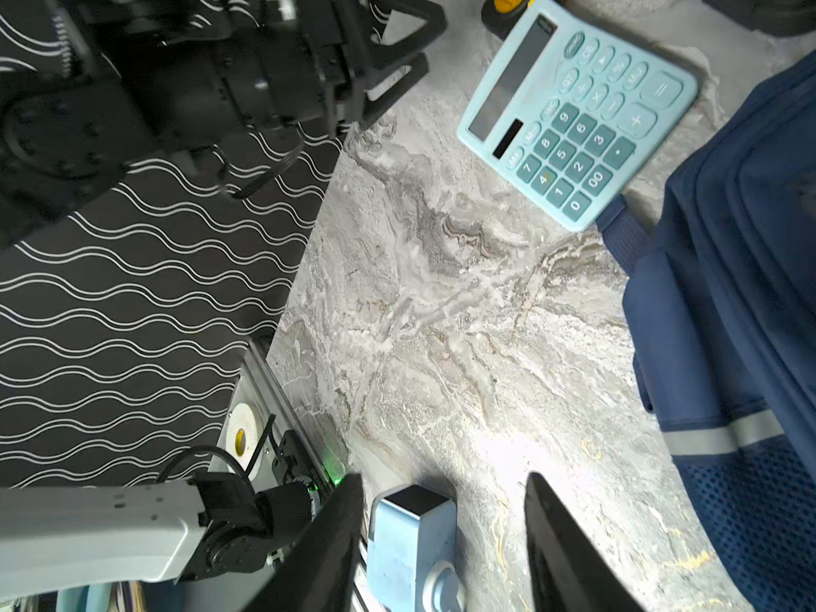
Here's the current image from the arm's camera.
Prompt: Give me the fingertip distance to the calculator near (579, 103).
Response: about 292mm

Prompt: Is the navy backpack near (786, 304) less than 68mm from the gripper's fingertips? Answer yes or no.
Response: no

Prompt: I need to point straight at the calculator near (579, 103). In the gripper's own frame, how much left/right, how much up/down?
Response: right 106mm, then up 98mm

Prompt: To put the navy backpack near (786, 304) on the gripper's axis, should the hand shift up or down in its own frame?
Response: up

